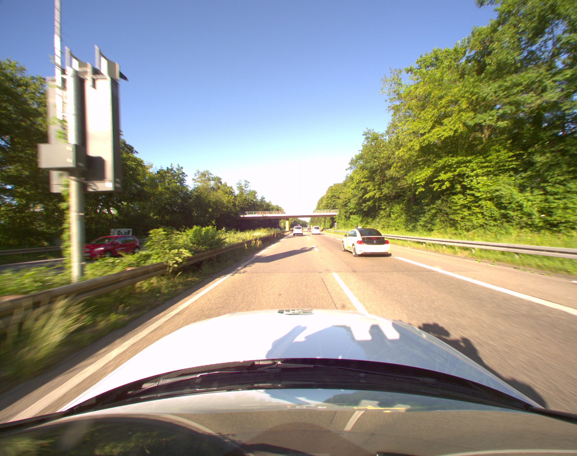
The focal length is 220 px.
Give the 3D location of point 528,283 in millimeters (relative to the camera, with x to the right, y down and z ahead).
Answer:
(6134, 1454, 5611)

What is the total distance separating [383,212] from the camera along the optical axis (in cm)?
2969

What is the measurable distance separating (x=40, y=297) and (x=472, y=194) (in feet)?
65.7

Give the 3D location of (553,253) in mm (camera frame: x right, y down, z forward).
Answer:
(8397, 836, 6940)

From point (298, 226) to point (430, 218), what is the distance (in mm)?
23100

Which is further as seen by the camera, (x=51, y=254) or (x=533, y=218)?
(x=51, y=254)

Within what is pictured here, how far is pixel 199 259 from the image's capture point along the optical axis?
720cm

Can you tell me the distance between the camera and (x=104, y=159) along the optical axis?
450cm

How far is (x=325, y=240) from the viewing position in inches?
964

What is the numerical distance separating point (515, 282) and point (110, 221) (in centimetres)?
3186

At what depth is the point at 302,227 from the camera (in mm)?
39571

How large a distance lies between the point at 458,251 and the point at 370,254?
487 cm

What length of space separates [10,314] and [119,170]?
3085 mm

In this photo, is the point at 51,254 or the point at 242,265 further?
the point at 51,254

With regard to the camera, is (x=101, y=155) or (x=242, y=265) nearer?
(x=101, y=155)

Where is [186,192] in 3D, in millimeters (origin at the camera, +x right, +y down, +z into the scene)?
(-15560, -4926, 31783)

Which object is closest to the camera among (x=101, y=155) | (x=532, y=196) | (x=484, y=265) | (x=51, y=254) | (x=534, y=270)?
(x=101, y=155)

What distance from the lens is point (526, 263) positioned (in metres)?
7.60

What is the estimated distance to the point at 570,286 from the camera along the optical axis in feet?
17.4

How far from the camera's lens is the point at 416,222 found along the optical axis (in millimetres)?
21246

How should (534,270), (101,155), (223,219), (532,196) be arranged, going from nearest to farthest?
1. (101,155)
2. (534,270)
3. (532,196)
4. (223,219)

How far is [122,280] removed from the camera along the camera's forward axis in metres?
4.13

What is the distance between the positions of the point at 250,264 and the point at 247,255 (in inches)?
126
